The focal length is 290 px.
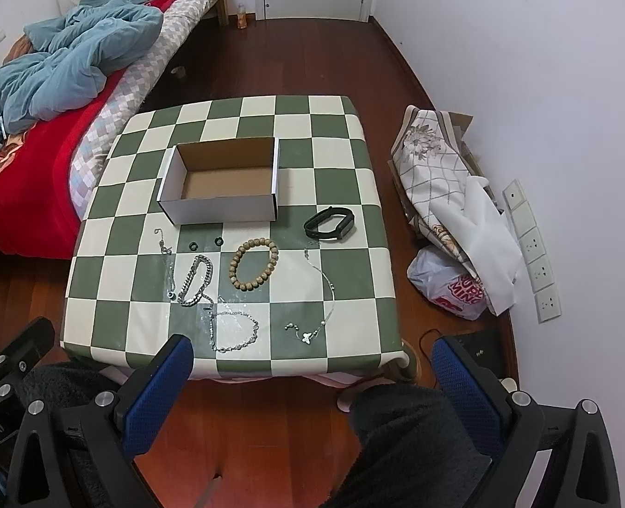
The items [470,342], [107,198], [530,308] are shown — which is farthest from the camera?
[470,342]

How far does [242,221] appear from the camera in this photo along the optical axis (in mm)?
454

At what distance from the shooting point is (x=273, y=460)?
663 mm

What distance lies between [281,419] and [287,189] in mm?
632

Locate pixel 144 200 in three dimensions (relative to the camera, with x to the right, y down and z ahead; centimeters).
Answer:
(-31.8, -10.1, 46.6)

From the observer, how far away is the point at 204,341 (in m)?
0.374

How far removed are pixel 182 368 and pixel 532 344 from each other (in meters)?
0.957

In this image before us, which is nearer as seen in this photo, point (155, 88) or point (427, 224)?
point (427, 224)

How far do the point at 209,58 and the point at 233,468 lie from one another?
2.150m

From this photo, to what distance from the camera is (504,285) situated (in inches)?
25.84

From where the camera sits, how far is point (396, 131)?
1228 millimetres

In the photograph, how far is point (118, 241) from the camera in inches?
16.91

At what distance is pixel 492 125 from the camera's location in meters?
0.804

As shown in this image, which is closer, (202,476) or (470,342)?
(202,476)

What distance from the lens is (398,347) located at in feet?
1.276

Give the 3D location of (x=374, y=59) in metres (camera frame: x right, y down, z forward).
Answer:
(0.410, -1.278, 1.534)

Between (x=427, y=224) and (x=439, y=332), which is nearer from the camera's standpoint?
(x=427, y=224)

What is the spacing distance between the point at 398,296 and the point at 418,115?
23.48 inches

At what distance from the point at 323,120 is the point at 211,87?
45.19 inches

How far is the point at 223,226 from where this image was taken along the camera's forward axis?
451mm

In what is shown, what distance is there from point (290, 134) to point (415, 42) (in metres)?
1.376

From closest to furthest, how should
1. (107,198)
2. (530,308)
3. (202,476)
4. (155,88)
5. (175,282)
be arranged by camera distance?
(175,282) < (107,198) < (202,476) < (530,308) < (155,88)

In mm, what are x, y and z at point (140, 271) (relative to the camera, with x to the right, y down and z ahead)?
(-283, 28, 411)
